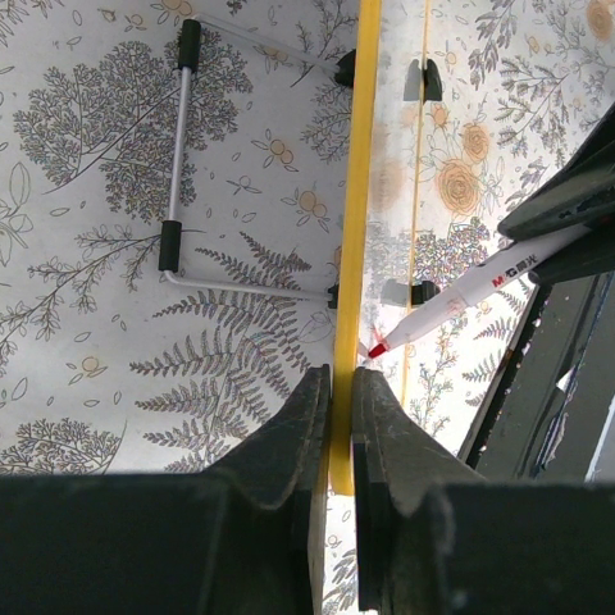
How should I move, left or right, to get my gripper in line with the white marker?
right
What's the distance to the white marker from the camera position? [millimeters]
roughly 166 mm
